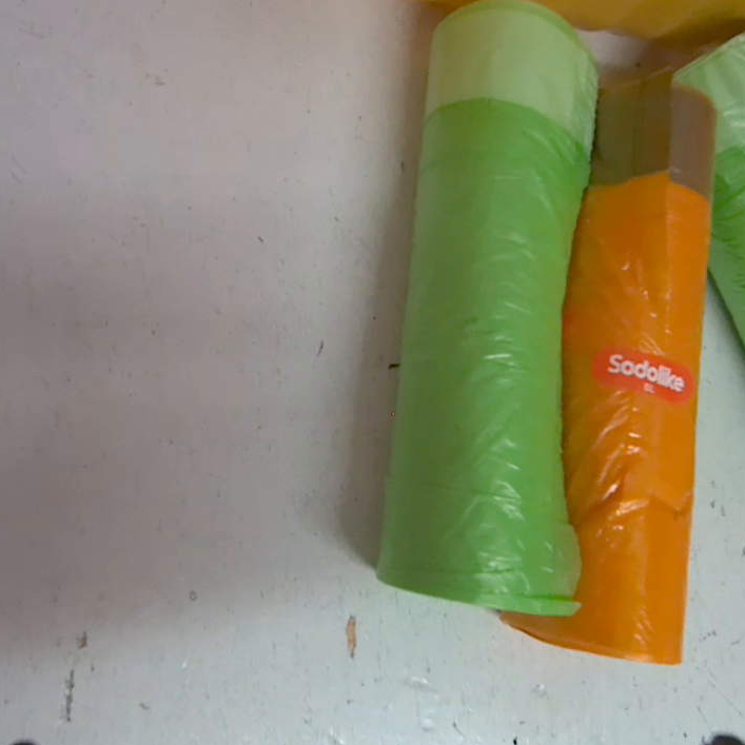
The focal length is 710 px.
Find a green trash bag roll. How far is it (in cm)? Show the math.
Position in the image: (477, 530)
Opposite edges: (475, 603), (535, 5)
Size in the image = sqrt((535 - 475)^2 + (603 - 5)^2) = 601 px
True size ≈ 14.5 cm
Depth = focal length * true size / size in the image = 710 * 14.5 / 601 = 17.1 cm
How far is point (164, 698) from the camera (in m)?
0.17
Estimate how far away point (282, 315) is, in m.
0.19
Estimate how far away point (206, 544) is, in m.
0.17
